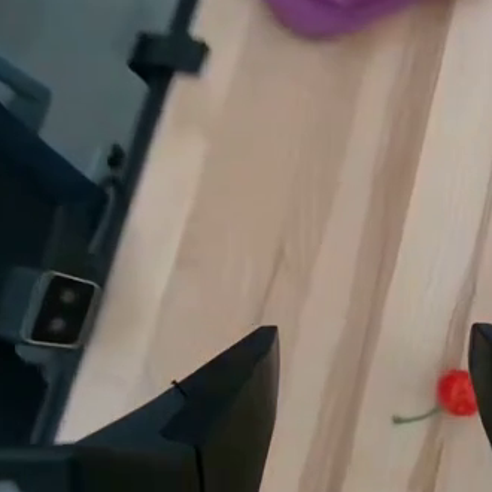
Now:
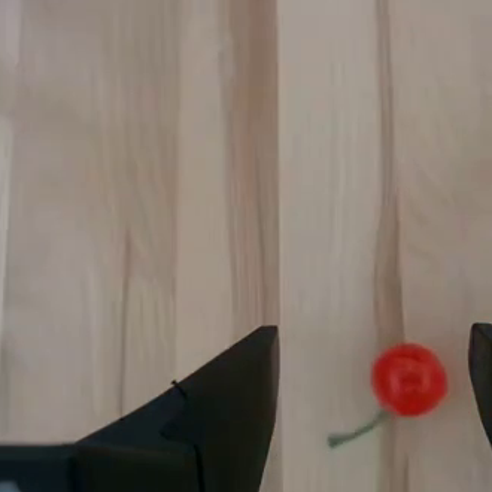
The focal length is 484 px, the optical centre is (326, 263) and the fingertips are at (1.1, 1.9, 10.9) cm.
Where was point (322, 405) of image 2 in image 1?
[394, 394]
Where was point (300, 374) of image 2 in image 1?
[384, 371]
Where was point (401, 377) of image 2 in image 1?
[459, 389]
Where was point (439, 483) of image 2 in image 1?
[461, 464]
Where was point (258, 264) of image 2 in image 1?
[372, 291]
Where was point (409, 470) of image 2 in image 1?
[442, 451]
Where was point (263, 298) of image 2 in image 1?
[370, 314]
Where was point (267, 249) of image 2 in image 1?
[381, 282]
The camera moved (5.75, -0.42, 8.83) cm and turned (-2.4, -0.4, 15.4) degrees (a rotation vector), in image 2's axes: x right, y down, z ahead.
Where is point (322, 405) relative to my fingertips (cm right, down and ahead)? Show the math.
Same point in image 1: (394, 394)
Lens distortion: small
With the camera's turn undone = (394, 394) rotated by (2.4, 0.4, -15.4) degrees = (426, 350)
Shift in x = 426 - 322 = 104 px
Pixels from centre = 426 - 326 = 100 px
Depth = (focal length * move right - pixels from centre * move ahead) / shift = (484 * 5.75 - 100 * 8.83) / 104 = (2783 - 883) / 104 = 1900 / 104 = 18.3 cm
Right of the camera = (x - centre x) * depth / focal length = (322 - 326) * 18.3 / 484 = -0.2 cm
Down from the camera = (y - centre y) * depth / focal length = (405 - 263) * 18.3 / 484 = 5.4 cm
Offset = (right, down, depth) - fingertips = (-0.2, 5.4, 18.3) - (1.1, 1.9, 10.9) = (-1.3, 3.5, 7.4) cm
Between the fingers? no
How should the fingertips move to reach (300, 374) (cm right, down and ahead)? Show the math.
Same point in image 1: (384, 371)
Lens distortion: small
With the camera's turn undone = (384, 371) rotated by (2.4, 0.4, -15.4) degrees = (411, 331)
Shift in x = 411 - 300 = 111 px
Pixels from centre = 411 - 326 = 85 px
Depth = (focal length * move right - pixels from centre * move ahead) / shift = (484 * 5.75 - 85 * 8.83) / 111 = (2783 - 750.55) / 111 = 2032.45 / 111 = 18.3 cm
Right of the camera = (x - centre x) * depth / focal length = (300 - 326) * 18.3 / 484 = -1.0 cm
Down from the camera = (y - centre y) * depth / focal length = (374 - 263) * 18.3 / 484 = 4.2 cm
Offset = (right, down, depth) - fingertips = (-1.0, 4.2, 18.3) - (1.1, 1.9, 10.9) = (-2.1, 2.3, 7.4) cm
Between the fingers? no
